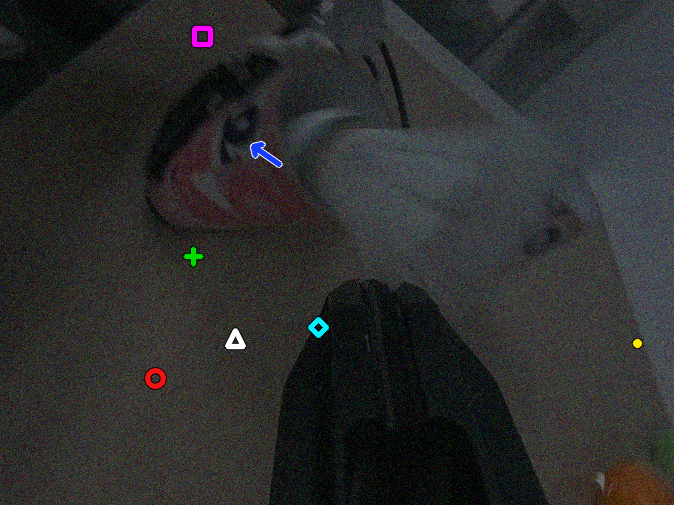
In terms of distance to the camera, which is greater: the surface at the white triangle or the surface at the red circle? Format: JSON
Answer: {"value": "surface at the white triangle"}
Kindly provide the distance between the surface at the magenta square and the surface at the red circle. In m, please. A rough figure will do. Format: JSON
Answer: {"value_m": 0.29}
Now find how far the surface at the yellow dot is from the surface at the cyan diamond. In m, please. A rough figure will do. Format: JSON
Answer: {"value_m": 0.67}
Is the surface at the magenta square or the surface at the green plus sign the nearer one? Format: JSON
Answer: {"value": "surface at the green plus sign"}
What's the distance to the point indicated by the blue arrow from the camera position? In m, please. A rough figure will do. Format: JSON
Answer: {"value_m": 0.16}
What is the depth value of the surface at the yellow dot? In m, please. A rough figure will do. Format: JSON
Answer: {"value_m": 0.58}
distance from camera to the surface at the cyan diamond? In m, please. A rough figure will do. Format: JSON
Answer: {"value_m": 0.08}
